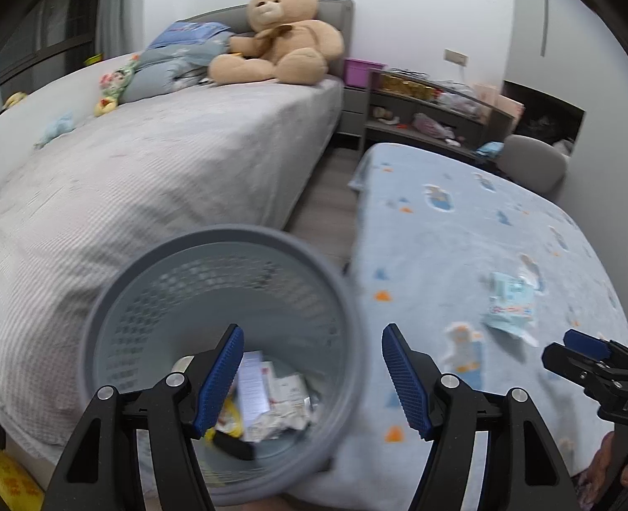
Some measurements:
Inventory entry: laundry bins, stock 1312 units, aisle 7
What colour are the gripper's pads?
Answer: Dark blue
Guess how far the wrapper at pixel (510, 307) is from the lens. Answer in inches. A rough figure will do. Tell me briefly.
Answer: 8 inches from the camera.
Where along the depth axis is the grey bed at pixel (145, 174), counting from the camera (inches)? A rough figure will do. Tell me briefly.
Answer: About 11 inches from the camera.
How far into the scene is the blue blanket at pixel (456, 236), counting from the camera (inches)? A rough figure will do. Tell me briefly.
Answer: Somewhere near 13 inches.
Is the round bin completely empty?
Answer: No, the round bin has some rubbish in it.
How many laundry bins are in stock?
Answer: There are 1312 units in stock.
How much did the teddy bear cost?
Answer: I can't tell the teddy bear's price from a photo.
